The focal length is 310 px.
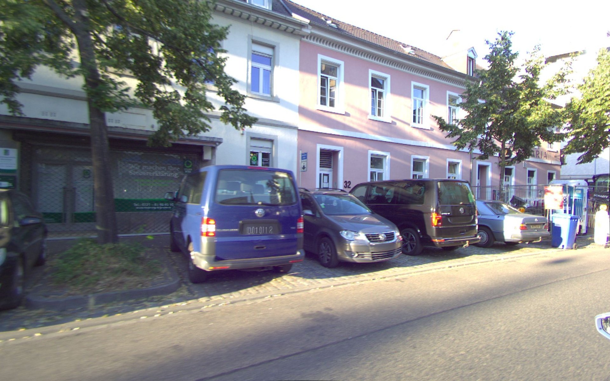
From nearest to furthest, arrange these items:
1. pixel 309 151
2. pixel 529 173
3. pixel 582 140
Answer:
1. pixel 309 151
2. pixel 582 140
3. pixel 529 173

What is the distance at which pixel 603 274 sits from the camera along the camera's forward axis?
618 centimetres

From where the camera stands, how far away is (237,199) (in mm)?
4917

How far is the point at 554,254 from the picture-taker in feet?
27.8

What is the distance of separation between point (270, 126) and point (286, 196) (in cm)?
786

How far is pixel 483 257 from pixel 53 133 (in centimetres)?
1237

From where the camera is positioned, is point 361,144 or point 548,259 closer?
point 548,259

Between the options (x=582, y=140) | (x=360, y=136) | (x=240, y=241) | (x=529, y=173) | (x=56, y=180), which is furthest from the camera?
(x=529, y=173)

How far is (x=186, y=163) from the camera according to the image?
1110cm

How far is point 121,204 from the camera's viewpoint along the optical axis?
10.2 m

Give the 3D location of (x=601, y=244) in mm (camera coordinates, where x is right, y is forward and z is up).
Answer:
(9909, 10529, -1674)

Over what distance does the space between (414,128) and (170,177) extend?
12588mm

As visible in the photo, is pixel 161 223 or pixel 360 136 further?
pixel 360 136

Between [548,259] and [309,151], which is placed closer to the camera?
[548,259]

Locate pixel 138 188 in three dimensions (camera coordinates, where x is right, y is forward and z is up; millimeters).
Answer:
(-5963, 11064, 156)

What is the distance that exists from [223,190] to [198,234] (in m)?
0.77

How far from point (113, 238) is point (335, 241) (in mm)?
4250

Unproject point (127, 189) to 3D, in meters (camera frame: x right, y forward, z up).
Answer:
(-6.26, 10.91, 0.13)

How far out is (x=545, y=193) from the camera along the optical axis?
39.5 feet

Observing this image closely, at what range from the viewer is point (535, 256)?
26.6ft

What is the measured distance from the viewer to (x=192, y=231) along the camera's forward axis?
4.78m

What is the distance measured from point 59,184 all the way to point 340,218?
9.26 metres

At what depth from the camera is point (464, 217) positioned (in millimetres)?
7956
